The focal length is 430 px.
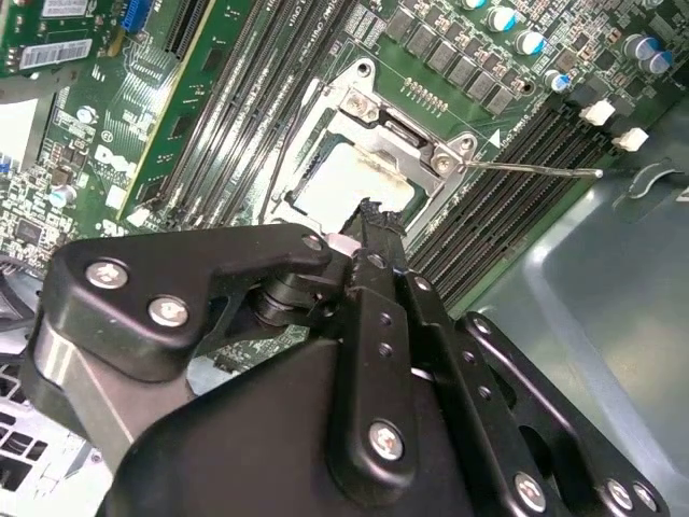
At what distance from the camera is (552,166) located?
19.4 centimetres

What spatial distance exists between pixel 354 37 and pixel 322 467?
16.1cm

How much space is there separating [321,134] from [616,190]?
135 mm

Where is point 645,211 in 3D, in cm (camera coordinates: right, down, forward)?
(12.5, -1.8, 17.4)

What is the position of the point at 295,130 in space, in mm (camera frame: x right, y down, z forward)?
(-21, -56, 189)

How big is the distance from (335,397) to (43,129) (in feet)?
0.645

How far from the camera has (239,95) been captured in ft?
0.593

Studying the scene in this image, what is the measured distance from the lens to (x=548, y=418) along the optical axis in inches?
3.78

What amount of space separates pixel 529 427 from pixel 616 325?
0.085m

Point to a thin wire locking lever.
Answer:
[539, 168]

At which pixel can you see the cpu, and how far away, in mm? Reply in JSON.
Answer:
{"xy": [350, 186], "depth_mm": 196}

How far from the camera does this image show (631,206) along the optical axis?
7.13 inches

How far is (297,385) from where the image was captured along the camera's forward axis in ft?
0.241

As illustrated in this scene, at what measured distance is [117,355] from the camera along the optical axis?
6.5 centimetres

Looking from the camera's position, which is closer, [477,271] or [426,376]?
[426,376]

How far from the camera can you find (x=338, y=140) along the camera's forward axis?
0.615ft

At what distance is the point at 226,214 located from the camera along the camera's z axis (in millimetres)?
211

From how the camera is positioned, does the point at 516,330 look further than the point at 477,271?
No

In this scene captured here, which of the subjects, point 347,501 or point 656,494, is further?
point 656,494
